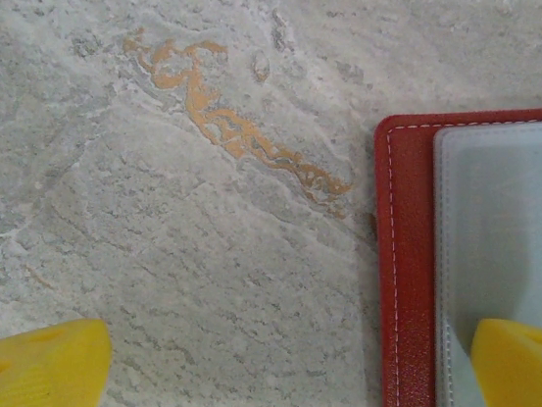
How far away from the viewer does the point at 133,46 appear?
0.103 meters

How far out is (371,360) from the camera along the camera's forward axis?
0.103m

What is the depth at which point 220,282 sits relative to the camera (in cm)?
10.5

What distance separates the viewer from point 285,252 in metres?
0.103

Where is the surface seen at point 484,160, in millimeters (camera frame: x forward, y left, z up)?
(91, -52, 10)

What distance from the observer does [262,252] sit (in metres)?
0.104

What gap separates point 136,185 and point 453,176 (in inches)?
3.23

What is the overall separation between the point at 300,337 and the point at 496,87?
0.275 ft

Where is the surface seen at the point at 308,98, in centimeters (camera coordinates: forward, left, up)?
(10.0, -1.0, 2.8)

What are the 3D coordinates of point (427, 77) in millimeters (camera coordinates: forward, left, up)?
(98, -41, 33)

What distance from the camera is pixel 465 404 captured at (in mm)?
100

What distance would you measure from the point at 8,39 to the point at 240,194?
7.6 cm

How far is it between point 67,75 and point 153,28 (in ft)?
0.088

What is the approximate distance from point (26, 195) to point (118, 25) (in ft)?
0.173

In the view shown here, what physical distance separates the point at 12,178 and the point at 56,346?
0.180ft

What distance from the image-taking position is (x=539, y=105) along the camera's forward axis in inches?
3.78

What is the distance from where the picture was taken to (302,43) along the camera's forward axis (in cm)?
10.0

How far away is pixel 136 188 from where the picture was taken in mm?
105
